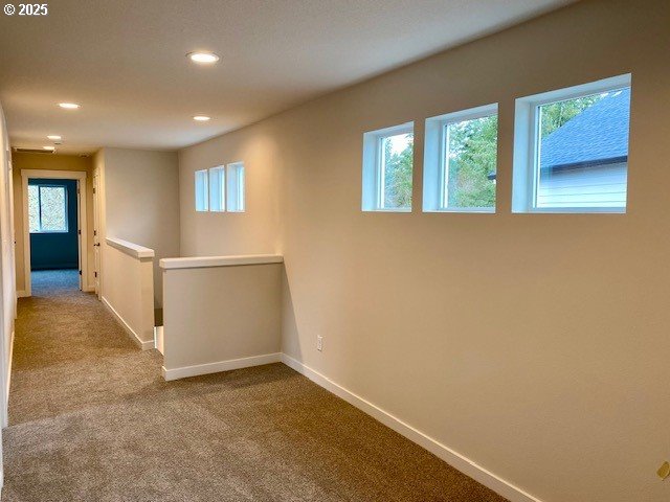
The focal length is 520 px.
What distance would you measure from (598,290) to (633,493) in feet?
2.58

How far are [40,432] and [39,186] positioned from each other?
10607mm

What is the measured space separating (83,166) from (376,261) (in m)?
6.91

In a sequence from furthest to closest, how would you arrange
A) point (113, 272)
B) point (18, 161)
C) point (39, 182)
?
point (39, 182) > point (18, 161) > point (113, 272)

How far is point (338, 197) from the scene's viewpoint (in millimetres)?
3824

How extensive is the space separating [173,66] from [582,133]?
2294 millimetres

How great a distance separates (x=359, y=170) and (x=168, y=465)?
2162 mm

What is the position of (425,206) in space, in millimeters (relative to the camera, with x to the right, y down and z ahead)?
(525, -258, 3020)

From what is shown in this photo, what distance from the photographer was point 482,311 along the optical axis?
2650mm

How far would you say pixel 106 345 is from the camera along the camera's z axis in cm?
526

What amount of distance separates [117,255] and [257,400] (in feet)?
10.9

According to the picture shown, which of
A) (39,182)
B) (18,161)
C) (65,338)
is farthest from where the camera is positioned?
(39,182)

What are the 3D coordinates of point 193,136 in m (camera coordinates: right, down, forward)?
(-1.67, -1.35, 6.11)

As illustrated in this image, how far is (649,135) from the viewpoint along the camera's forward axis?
191cm

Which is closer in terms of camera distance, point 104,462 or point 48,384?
point 104,462

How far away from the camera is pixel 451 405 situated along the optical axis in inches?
113

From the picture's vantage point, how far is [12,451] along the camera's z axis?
296 cm

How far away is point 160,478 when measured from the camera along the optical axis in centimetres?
270

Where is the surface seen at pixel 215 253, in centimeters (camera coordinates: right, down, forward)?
(-145, 3, 631)

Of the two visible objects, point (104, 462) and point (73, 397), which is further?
point (73, 397)

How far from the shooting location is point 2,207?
3.79 metres

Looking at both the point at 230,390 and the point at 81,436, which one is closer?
the point at 81,436

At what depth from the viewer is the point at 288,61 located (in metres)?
3.00
